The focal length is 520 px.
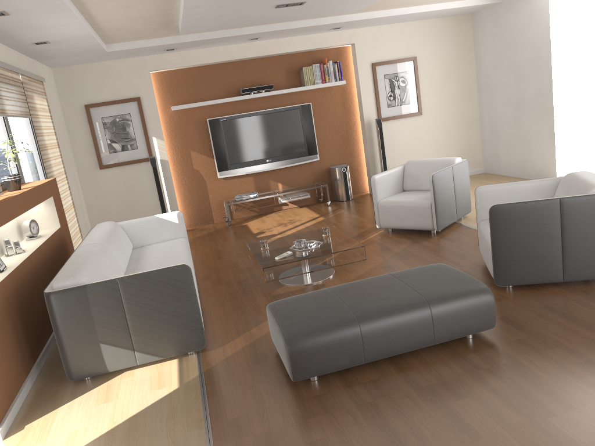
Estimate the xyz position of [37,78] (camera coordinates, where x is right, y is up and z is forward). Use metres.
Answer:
(-2.89, 1.61, 5.73)

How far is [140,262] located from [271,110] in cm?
377

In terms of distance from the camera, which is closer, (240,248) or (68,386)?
(68,386)

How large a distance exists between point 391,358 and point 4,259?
303cm

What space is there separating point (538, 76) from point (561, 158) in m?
1.14

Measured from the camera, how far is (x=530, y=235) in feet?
11.8

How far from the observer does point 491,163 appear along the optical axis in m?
8.29

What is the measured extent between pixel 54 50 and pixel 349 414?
5.01 m

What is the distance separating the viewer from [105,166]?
7.13 meters

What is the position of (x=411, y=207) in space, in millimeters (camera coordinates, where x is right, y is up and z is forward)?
(1205, 163, 5464)

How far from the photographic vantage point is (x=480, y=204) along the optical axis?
4.29 meters

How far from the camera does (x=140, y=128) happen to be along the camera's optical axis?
23.5 ft

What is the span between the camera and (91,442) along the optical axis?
2692 mm

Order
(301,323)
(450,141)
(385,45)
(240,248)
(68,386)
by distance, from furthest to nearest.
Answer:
1. (450,141)
2. (385,45)
3. (240,248)
4. (68,386)
5. (301,323)

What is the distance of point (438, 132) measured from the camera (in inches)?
325

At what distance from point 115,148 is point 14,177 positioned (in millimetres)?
2810

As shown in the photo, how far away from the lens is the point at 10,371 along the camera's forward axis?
3.19 metres

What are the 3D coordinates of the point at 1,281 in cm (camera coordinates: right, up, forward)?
(-192, -38, 334)

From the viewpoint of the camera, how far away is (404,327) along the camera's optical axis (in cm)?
292

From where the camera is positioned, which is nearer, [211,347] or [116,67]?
[211,347]

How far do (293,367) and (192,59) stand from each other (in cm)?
552

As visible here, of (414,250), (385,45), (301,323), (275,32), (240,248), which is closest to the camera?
(301,323)

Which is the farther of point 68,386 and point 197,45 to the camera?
point 197,45
